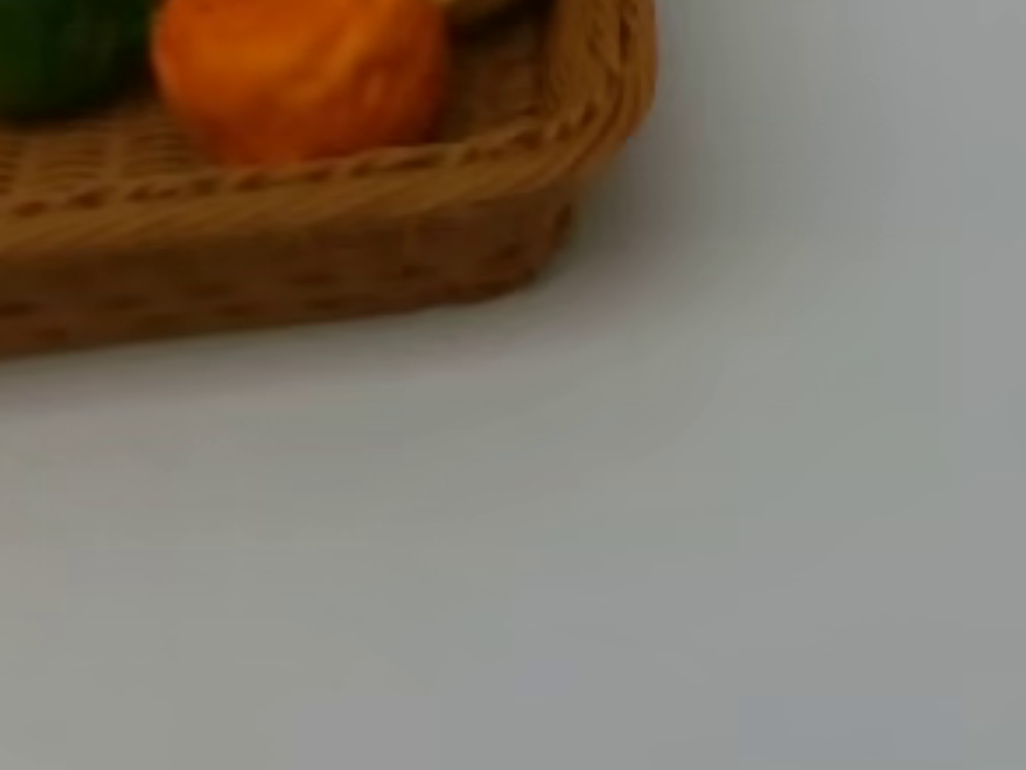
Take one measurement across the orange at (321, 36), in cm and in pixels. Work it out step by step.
True size: about 7.5 cm
Opposite edges: (155, 67), (441, 15)
Size in pixels = sqrt((441 - 155)^2 + (67 - 15)^2) = 291 px
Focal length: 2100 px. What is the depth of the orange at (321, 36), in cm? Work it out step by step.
Distance from the camera = focal length * true size / size in pixels = 2100 * 7.5 / 291 = 54.1 cm
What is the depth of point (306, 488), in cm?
50.9
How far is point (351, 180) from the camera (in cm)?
48.4
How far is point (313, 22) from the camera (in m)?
0.531
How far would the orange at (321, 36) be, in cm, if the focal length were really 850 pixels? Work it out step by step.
Distance from the camera = focal length * true size / size in pixels = 850 * 7.5 / 291 = 21.9 cm
